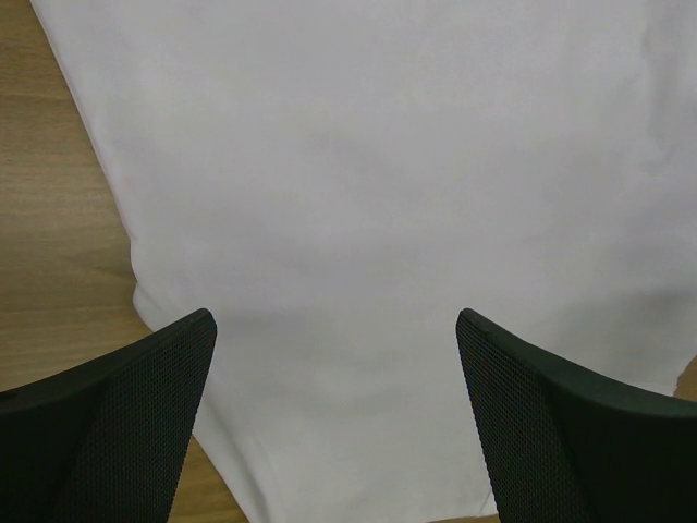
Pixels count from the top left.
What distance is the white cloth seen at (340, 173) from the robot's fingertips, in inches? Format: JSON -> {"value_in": 4.9}
